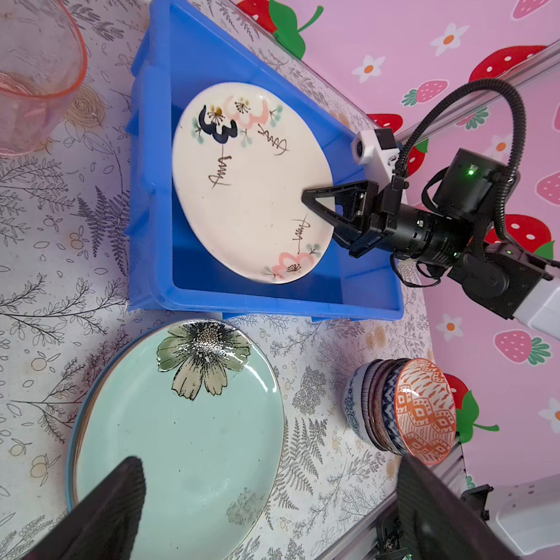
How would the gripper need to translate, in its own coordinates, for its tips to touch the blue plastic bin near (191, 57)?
left by 3.0 inches, up by 5.7 inches, forward by 12.3 inches
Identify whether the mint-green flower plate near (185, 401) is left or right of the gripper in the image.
left
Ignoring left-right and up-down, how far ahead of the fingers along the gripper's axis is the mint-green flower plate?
~6.3 inches
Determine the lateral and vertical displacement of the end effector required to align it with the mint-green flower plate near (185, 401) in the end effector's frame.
left by 3.1 inches, down by 5.0 inches
